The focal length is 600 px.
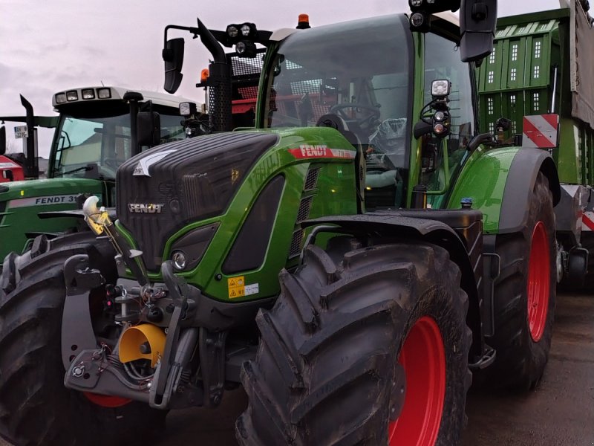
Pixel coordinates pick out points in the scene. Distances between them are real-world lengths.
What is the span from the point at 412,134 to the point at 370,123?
25cm

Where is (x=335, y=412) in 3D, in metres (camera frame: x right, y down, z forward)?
(0.13, 0.62, 1.97)

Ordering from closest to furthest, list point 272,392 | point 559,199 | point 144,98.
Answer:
point 272,392
point 559,199
point 144,98

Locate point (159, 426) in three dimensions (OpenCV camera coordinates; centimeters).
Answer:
(-77, 114, 336)

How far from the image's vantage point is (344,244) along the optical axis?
2713mm

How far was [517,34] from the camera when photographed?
6.77 m

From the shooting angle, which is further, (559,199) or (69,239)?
(559,199)

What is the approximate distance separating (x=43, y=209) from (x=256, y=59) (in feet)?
11.1

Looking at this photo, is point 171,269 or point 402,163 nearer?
point 171,269

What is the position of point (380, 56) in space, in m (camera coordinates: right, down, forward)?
(0.49, -0.97, 3.49)

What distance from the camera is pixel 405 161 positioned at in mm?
3393

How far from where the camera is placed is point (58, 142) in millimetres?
7367

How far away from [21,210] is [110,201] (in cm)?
97

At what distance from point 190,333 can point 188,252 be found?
34 centimetres

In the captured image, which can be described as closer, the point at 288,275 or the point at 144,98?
the point at 288,275

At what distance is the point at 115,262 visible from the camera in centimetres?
301

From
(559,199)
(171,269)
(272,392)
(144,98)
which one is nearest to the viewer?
(272,392)

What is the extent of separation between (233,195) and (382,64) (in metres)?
1.42

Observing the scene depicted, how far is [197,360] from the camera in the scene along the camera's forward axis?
8.22 feet

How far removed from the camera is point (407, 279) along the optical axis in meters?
2.24

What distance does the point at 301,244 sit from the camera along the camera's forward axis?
2887 millimetres

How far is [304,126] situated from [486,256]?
1292mm

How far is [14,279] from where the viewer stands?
10.3 ft
